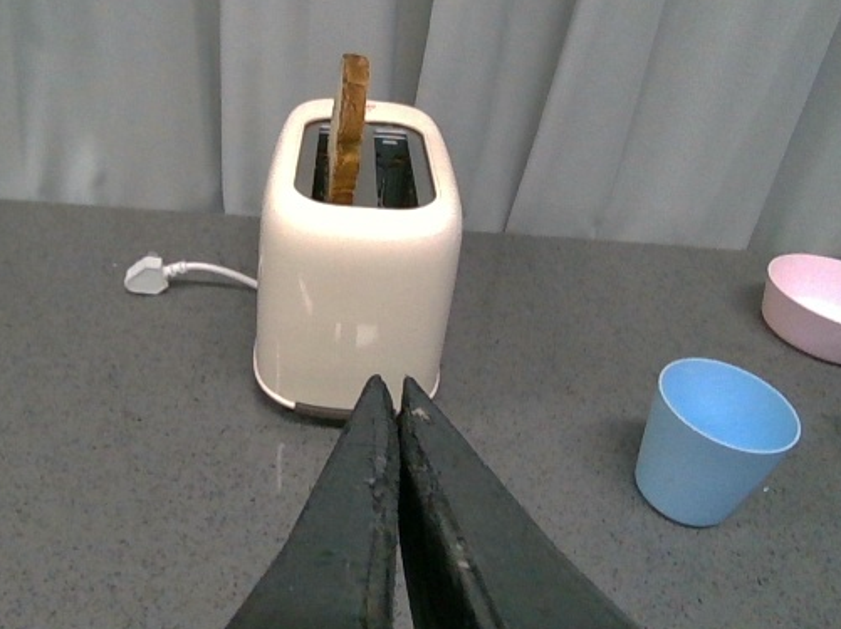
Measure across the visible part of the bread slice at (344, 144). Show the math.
Physical size ≈ 9.6 cm
Edges: (338, 204), (355, 54)
Size in the image = √((355 - 338)² + (204 - 54)²) = 151 px
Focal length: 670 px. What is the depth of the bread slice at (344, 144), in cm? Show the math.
Depth = focal length × physical size / size in the image = 670 × 9.6 / 151 = 42.6 cm
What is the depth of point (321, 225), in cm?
39.6
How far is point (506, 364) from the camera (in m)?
0.544
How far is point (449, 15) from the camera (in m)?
0.599
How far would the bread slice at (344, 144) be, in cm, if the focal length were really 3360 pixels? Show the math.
Depth = focal length × physical size / size in the image = 3360 × 9.6 / 151 = 213.6 cm
